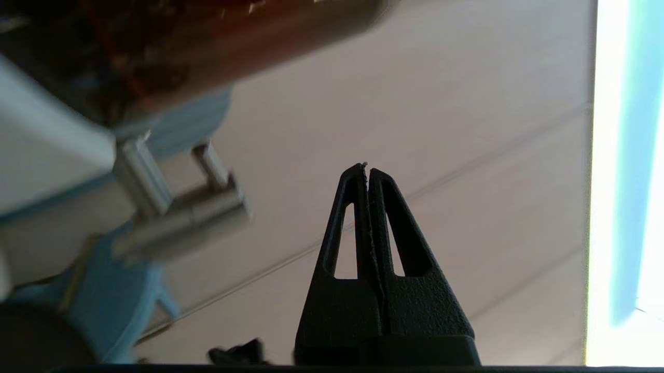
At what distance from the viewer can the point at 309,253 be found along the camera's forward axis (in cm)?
92.2
